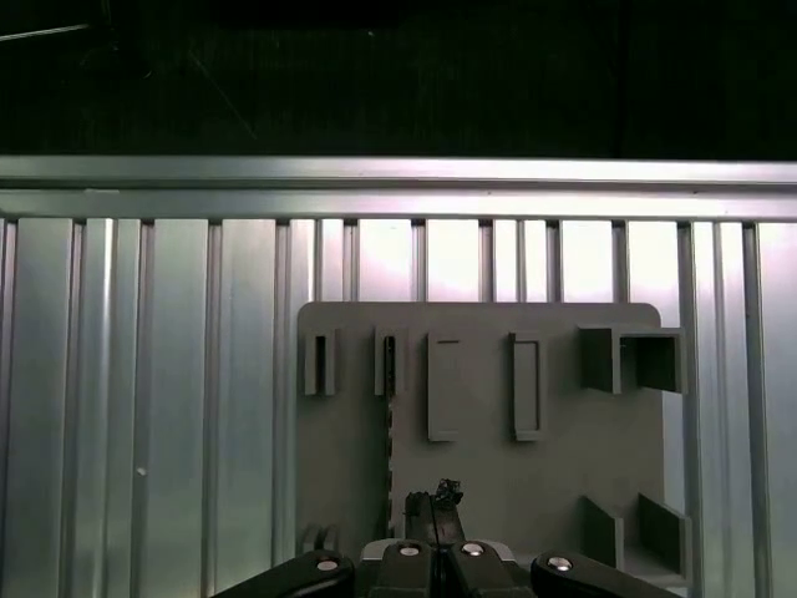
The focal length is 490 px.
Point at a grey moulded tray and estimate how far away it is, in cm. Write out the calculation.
Position in the image: (529, 404)
Opposite edges: (297, 442), (662, 445)
Size in the image = sqrt((662 - 297)^2 + (445 - 442)^2) = 365 px
Real size ≈ 20.6 cm
Distance = focal length * real size / size in the image = 490 * 20.6 / 365 = 27.7 cm
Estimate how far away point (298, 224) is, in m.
0.287
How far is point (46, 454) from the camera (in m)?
0.275
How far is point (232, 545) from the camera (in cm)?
27.6
